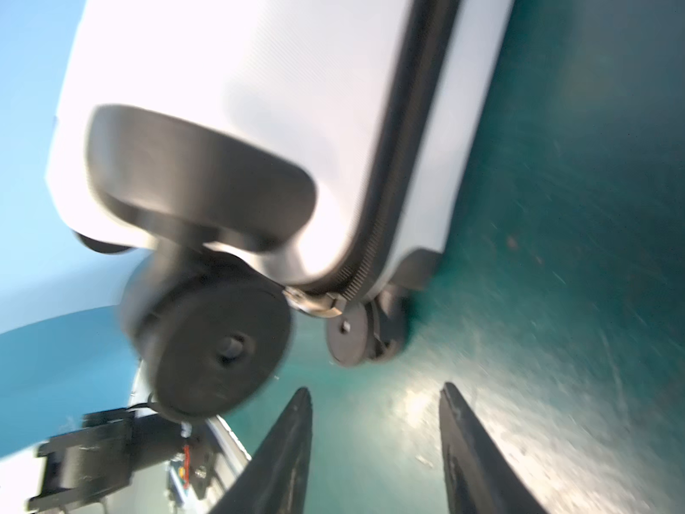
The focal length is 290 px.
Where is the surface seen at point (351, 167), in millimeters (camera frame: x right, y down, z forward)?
(5, -40, 133)

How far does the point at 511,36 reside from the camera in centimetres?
20.5

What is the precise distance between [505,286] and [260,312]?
0.162 meters

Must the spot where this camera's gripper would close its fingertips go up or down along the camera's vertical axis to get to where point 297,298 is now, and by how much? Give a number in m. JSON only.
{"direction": "up", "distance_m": 0.025}

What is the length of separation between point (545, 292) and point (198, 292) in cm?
19.4

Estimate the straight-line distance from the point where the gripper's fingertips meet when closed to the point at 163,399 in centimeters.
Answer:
7.3

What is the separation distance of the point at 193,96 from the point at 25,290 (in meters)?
0.712

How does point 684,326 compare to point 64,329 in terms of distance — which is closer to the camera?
point 684,326

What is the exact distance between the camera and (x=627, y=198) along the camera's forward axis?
15.0 cm

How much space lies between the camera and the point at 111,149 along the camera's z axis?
10.8cm

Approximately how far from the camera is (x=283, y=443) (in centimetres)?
7.3

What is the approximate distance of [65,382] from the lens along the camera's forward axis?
0.647 meters

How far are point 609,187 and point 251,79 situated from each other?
201mm

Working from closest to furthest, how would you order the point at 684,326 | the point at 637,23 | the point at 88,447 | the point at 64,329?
the point at 684,326
the point at 637,23
the point at 88,447
the point at 64,329

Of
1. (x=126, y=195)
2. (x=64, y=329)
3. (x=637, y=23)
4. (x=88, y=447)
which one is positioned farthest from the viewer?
(x=64, y=329)

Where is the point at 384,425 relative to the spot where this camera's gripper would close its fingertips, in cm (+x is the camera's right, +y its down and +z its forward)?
(2.9, 8.7, 15.0)

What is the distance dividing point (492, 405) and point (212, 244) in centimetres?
19.5

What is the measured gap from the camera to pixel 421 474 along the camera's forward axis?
220mm

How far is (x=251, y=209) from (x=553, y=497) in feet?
0.730

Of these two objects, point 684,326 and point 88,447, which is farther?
point 88,447

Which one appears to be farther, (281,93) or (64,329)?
(64,329)

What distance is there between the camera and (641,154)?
14.8cm

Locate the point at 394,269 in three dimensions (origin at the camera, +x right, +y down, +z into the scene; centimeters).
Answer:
(3.4, 0.7, 18.4)

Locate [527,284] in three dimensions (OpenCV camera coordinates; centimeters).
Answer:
(12.4, 1.7, 18.2)

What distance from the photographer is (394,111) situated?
0.136m

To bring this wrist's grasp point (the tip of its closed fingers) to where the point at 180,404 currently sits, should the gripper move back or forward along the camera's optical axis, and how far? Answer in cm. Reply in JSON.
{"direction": "forward", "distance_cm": 1.9}

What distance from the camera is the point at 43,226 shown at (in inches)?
22.50
